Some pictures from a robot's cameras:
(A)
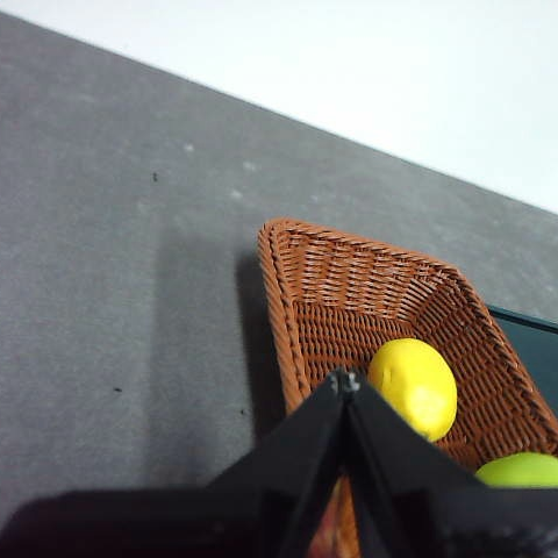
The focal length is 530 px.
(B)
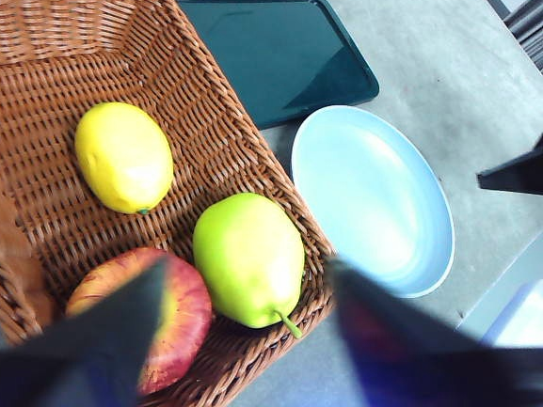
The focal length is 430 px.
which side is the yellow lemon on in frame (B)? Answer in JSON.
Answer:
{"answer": "left"}
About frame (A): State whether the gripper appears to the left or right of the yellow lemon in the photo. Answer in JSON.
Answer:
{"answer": "left"}
